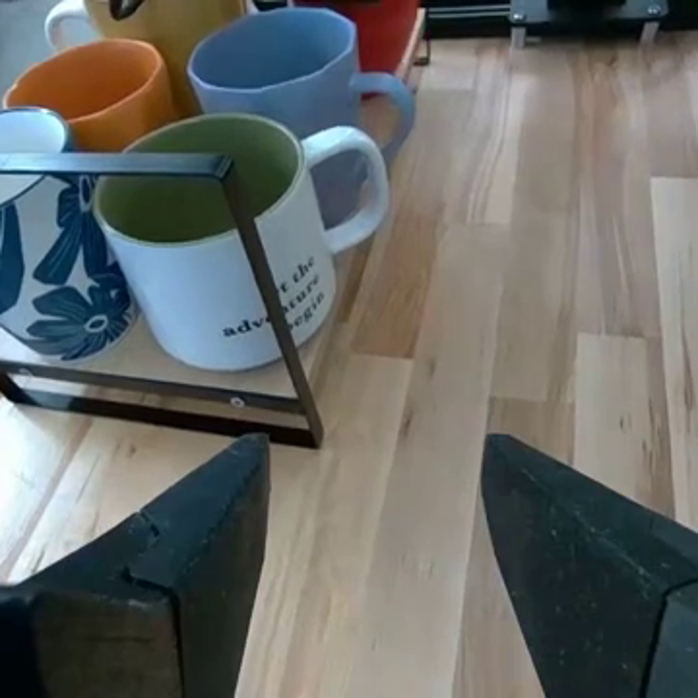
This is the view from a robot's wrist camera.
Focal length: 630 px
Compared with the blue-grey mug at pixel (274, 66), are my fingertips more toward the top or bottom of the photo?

bottom

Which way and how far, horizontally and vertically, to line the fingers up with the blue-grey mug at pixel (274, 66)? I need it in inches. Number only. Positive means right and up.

(-1.6, +3.5)

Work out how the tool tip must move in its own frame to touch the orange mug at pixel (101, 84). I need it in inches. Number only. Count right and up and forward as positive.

(-5.6, +3.1, +11.6)

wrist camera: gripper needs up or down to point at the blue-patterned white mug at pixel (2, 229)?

up

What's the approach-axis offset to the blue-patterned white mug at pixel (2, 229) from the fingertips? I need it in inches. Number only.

6.4

